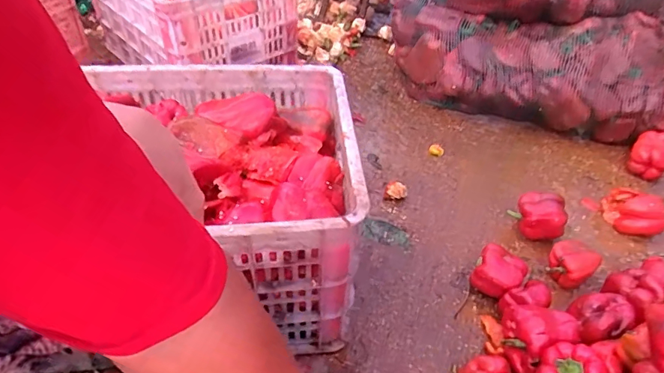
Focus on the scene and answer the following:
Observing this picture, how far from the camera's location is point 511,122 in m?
1.178

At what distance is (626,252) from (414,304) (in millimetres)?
454

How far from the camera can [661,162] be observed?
981mm

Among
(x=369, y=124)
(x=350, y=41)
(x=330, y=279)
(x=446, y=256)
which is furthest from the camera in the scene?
(x=350, y=41)

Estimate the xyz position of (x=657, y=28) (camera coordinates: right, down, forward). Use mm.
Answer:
(767, -373, 1072)

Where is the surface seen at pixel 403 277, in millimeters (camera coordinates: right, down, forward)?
(128, 163, 816)

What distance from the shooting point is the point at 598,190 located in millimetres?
1003

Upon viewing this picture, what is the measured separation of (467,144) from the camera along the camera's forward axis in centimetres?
113.3

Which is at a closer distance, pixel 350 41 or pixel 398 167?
pixel 398 167

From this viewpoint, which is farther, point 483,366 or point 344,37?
point 344,37

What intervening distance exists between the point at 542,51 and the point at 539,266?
1.826ft

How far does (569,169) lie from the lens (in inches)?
41.46

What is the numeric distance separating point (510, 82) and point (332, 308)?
30.55 inches

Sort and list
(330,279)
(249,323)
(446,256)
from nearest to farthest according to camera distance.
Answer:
1. (249,323)
2. (330,279)
3. (446,256)

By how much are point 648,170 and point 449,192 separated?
1.462 feet

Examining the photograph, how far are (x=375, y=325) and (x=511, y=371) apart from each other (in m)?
0.211

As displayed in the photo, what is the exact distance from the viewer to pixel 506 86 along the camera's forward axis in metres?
1.115

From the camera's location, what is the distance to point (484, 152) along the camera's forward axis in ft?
3.653

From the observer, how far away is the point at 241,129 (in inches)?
27.65

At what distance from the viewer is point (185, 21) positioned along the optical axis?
0.986 meters

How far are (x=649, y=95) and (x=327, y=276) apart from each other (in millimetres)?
918

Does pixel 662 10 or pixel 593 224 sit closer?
pixel 593 224

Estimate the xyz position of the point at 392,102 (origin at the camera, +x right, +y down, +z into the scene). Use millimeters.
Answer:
(165, -230, 1255)
